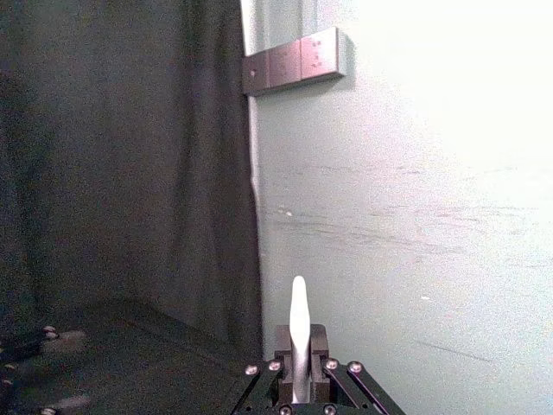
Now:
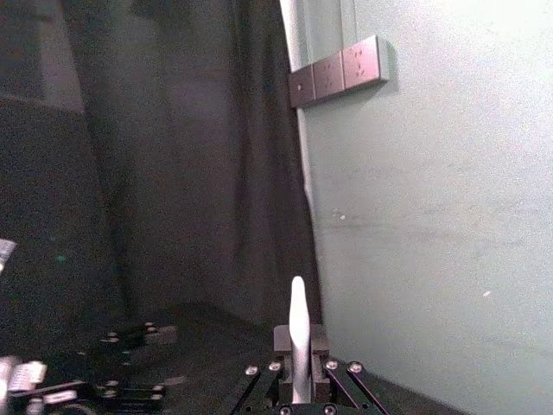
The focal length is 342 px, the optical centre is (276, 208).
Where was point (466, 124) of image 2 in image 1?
[417, 128]
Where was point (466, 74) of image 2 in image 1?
[421, 78]
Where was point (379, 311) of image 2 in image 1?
[319, 313]
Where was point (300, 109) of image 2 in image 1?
[252, 96]
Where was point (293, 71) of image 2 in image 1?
[247, 55]
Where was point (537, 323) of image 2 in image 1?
[468, 328]
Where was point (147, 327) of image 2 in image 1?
[46, 332]
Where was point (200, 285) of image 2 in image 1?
[128, 280]
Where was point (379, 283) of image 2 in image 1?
[321, 284]
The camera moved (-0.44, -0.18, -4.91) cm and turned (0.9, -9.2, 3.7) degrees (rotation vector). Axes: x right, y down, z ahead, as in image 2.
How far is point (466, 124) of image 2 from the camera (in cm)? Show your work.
Match in image 1: (417, 128)
Lens distortion: small
Without the rotation = (417, 128) rotated by (-0.9, 9.2, -3.7) degrees = (480, 116)
Disparity in x = 480 - 466 = 14 px
Pixels from centre = 480 - 276 = 204 px
Depth = (focal length * move right - pixels from centre * move ahead) / disparity = (342 * (-0.44) - 204 * (-4.91)) / 14 = (-150.48 - (-1001.64)) / 14 = 851.16 / 14 = 60.8 cm
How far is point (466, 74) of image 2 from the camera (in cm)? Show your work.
Match in image 1: (421, 78)
Lens distortion: small
Without the rotation = (421, 78) rotated by (-0.9, 9.2, -3.7) degrees = (480, 62)
Disparity in x = 480 - 466 = 14 px
Pixels from centre = 480 - 276 = 204 px
Depth = (focal length * move right - pixels from centre * move ahead) / disparity = (342 * (-0.44) - 204 * (-4.91)) / 14 = (-150.48 - (-1001.64)) / 14 = 851.16 / 14 = 60.8 cm
